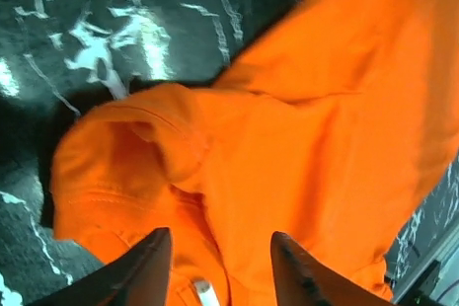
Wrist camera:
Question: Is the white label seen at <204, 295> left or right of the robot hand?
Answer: Left

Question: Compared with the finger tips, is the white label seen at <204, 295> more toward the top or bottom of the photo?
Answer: Bottom

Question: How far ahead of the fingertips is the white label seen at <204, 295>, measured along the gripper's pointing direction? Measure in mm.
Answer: 23 millimeters

